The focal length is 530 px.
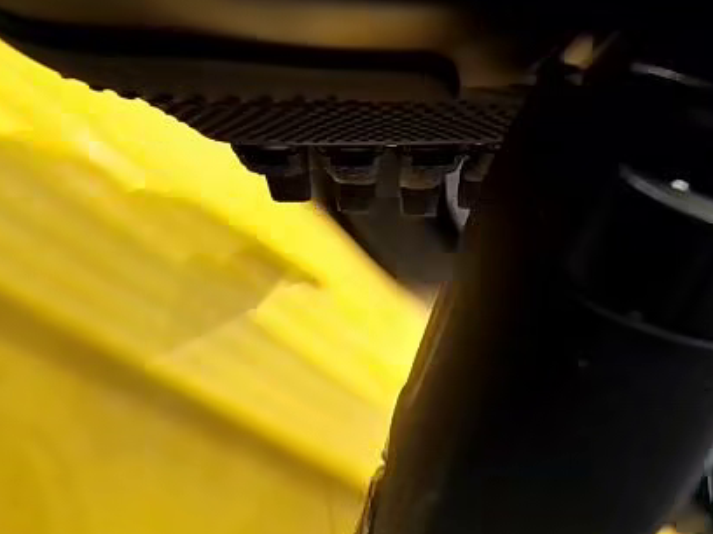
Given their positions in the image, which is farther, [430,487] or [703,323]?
[430,487]

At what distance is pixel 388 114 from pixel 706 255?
0.127 feet

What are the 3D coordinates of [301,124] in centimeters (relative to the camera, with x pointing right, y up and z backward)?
(-0.8, 2.0, -7.5)

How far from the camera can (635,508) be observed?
0.187ft

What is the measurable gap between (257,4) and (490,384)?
45mm

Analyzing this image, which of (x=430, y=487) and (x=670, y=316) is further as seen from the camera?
(x=430, y=487)

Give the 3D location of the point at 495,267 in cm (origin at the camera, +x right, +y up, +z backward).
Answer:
(1.5, 0.0, -5.5)

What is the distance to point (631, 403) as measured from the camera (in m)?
0.05

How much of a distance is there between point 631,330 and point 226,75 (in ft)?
0.17

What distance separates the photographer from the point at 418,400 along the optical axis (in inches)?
2.75

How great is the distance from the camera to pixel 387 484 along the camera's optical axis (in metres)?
0.08

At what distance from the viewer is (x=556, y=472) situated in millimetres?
58

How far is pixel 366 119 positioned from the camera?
69 millimetres

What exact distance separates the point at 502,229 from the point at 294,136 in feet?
0.13

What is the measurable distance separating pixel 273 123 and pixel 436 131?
0.02 metres

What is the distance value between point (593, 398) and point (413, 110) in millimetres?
38

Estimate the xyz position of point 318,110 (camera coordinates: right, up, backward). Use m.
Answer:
(-0.005, 0.020, -0.068)

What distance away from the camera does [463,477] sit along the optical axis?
6.2 cm

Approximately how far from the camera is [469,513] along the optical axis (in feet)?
0.21

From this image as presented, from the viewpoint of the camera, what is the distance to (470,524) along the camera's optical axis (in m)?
0.06
